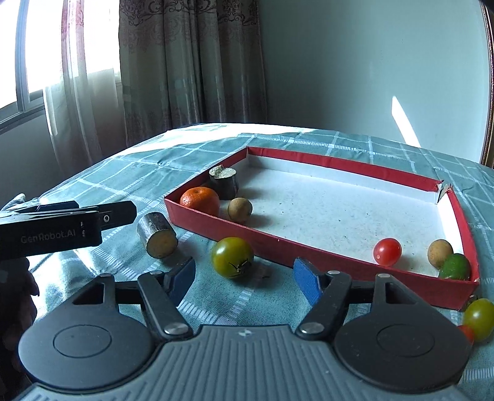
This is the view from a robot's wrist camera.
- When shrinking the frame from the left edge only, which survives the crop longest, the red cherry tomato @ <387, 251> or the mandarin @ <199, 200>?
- the red cherry tomato
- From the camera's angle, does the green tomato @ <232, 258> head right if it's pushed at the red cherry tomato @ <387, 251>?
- yes
